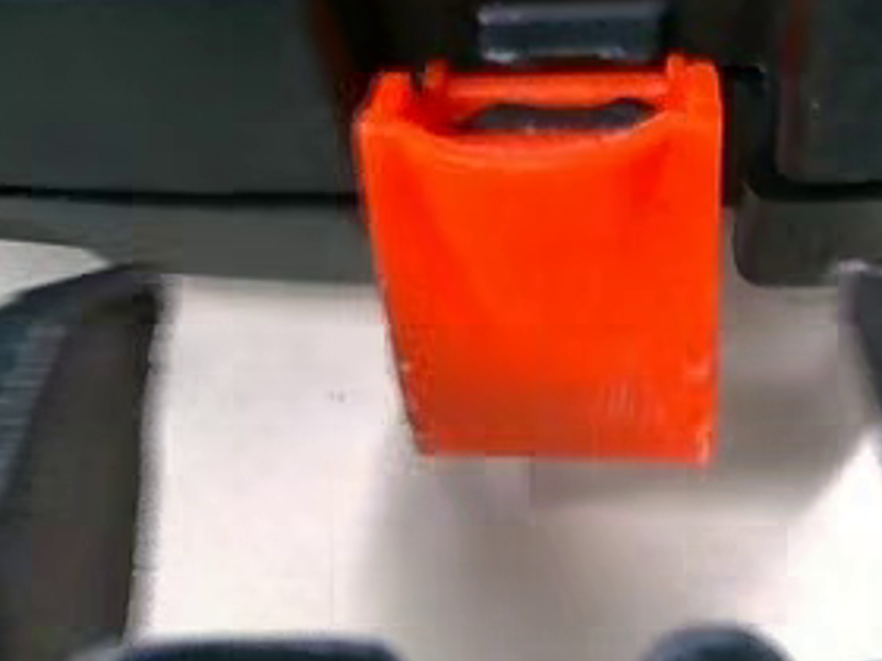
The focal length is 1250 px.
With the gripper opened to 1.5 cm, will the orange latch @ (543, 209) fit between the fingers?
No
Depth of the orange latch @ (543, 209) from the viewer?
0.093 m
